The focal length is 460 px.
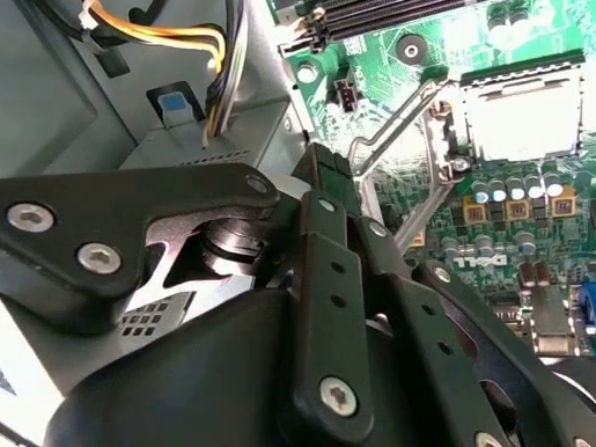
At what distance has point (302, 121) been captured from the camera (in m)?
0.22

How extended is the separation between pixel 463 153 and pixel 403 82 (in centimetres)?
4.3

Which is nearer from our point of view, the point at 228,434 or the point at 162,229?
the point at 228,434

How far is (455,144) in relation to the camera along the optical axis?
200mm

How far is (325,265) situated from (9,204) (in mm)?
57

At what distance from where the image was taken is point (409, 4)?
6.34 inches

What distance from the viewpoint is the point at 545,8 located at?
15.8cm

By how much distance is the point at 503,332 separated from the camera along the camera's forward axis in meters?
0.11

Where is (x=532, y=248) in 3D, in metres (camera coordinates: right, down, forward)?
(0.113, 0.012, 0.221)

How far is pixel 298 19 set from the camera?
0.17 metres

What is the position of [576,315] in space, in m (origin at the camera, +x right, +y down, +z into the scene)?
(0.148, 0.049, 0.243)

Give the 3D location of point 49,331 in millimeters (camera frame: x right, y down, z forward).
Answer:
(-39, 17, 71)

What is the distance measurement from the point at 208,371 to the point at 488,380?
0.07 metres

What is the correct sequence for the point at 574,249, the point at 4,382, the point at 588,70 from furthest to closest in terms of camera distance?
the point at 574,249, the point at 588,70, the point at 4,382

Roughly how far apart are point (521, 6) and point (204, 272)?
14.2 centimetres

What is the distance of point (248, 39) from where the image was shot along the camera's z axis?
20.0cm

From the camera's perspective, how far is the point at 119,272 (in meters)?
0.07

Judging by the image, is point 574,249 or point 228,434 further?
point 574,249

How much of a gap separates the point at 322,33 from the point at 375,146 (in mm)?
58

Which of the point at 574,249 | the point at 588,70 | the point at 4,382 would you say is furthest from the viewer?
the point at 574,249

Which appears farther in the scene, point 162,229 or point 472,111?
point 472,111

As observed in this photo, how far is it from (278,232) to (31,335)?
6.1cm

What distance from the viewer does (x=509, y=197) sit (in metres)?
0.21
